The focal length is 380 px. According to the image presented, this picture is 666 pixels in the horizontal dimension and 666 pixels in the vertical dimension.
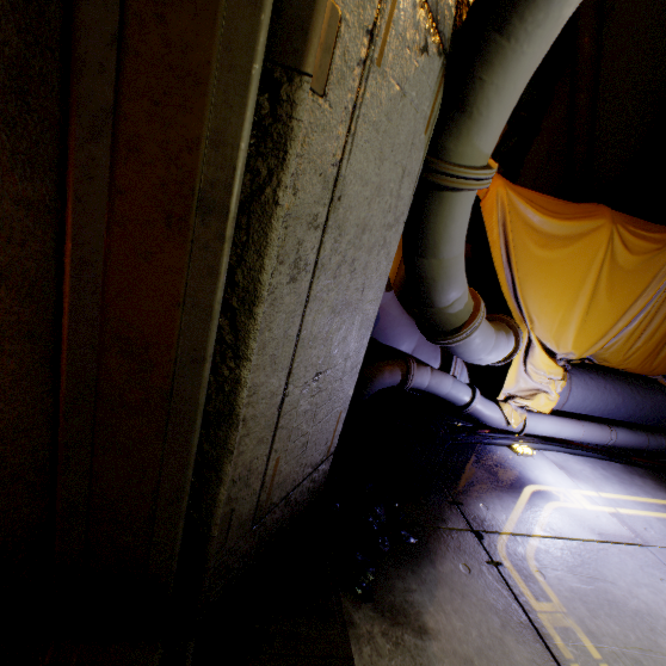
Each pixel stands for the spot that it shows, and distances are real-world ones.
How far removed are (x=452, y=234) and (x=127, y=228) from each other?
175 centimetres

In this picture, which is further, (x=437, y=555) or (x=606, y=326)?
(x=606, y=326)

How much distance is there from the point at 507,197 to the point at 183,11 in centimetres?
336

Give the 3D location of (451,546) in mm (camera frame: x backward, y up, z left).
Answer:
(-2402, -1351, -746)

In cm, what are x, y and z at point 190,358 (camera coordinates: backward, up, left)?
(-99, -7, 38)

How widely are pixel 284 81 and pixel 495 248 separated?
306cm

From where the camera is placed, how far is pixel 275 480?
168 cm

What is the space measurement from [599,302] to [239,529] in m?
4.32

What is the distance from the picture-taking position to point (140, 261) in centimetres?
89

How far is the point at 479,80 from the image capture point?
1.68 meters

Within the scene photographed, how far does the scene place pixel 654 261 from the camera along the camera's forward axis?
4195 millimetres

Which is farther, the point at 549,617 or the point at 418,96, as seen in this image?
the point at 549,617

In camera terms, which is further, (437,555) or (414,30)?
(437,555)

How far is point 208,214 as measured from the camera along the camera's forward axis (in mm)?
888

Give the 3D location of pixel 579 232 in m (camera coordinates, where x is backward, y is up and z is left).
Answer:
(-3.87, 0.98, -2.40)

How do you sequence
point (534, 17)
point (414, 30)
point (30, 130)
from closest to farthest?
point (30, 130)
point (414, 30)
point (534, 17)

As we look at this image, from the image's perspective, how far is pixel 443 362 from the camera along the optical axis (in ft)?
13.6

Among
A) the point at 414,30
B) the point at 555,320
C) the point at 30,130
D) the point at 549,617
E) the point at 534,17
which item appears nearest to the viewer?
the point at 30,130

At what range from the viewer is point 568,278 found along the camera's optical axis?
398 cm

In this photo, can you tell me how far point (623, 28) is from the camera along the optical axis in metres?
4.58

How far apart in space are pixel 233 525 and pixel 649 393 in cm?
552

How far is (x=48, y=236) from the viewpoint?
887 mm

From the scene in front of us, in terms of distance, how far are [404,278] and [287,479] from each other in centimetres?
349
